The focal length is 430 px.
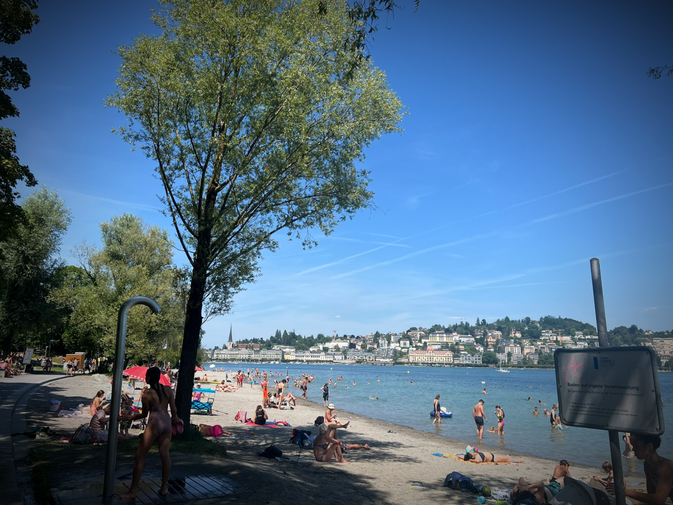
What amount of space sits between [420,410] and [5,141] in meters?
33.2

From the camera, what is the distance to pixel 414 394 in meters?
56.0

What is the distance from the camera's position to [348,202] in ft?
42.4

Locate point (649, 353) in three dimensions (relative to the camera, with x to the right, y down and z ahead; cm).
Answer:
(243, 79, 330)

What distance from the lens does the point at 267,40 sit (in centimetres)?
1145

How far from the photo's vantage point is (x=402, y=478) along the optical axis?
10.7 meters

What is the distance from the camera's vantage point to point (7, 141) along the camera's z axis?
11.6 meters

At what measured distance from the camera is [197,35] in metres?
11.7

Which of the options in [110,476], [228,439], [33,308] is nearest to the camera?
[110,476]

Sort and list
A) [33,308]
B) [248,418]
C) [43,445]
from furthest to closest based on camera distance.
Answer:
[33,308] → [248,418] → [43,445]

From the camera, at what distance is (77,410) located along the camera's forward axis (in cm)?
1568

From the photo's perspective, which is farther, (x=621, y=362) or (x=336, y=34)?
(x=336, y=34)

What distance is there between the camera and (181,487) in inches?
243

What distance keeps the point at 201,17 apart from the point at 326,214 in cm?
642

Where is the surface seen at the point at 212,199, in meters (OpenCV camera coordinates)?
(-3.48, -1.50, 11.95)

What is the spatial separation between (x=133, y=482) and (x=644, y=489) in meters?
9.64

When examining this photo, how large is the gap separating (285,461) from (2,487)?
21.6ft

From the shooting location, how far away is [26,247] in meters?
28.2

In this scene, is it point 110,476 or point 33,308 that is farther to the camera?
point 33,308

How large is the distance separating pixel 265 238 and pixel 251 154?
2448mm

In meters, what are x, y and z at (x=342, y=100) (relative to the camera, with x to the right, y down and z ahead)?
(0.18, -4.40, 12.27)

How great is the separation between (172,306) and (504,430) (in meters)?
26.0

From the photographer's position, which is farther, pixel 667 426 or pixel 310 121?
pixel 667 426
